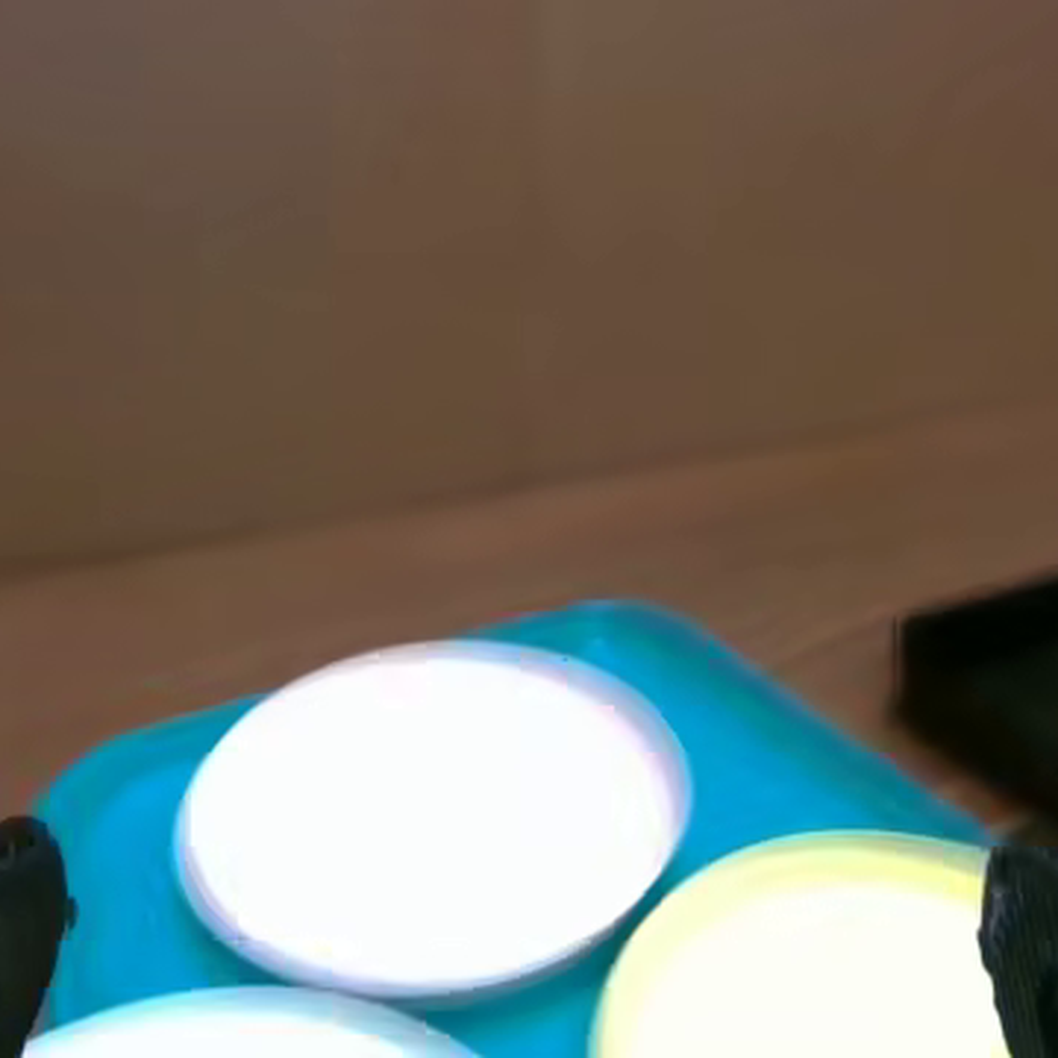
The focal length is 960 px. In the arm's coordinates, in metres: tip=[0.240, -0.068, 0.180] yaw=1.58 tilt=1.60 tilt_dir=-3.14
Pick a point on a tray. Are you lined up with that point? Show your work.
Tray: pixel (786, 780)
Spot straight below the gripper: below the picture
Error right in the picture ~ 0.112 m
Error up in the picture ~ 0.246 m
Picture right, in the arm's axes = (cos(yaw), sin(yaw)) = (cos(1.58), sin(1.58)) = (-0.009, 1.000)
Picture up, in the arm's axes = (-sin(yaw), cos(yaw)) = (-1.000, -0.009)
Move = error right * picture right + error up * picture up = 0.112 * (-0.009, 1.000) + 0.246 * (-1.000, -0.009) = (-0.247, 0.110) m
Target = tip + move = (0.240, -0.068) + (-0.247, 0.110) = (-0.007, 0.042) m
Length of the move = sqrt((-0.247)**2 + 0.110**2) = 0.270 m
Lined up (within 0.02 m)? 0.270 >= 0.02, so no
